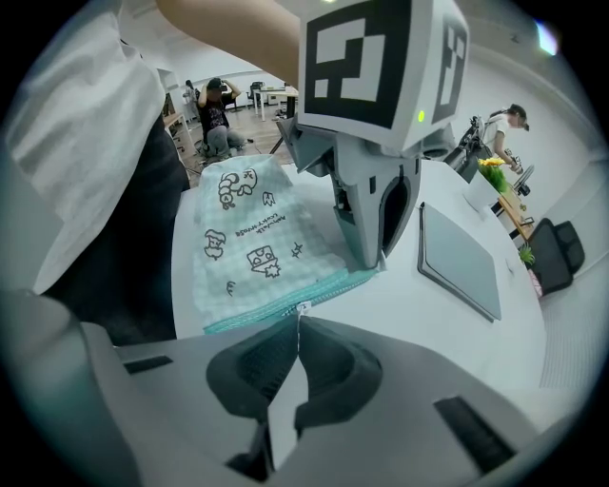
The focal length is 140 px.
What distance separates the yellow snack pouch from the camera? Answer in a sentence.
I can't spot any yellow snack pouch.
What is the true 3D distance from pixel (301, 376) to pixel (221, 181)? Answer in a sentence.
The distance from pixel (301, 376) to pixel (221, 181) is 17.9 cm.
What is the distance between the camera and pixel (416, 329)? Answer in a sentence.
Pixel (416, 329) has a depth from the camera of 11.6 cm.
